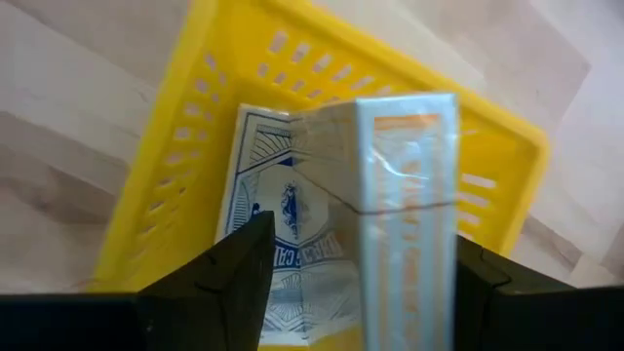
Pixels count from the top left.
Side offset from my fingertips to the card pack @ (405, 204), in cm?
right: 0.6
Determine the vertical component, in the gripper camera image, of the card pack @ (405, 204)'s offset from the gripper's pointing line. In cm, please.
up: 3.1
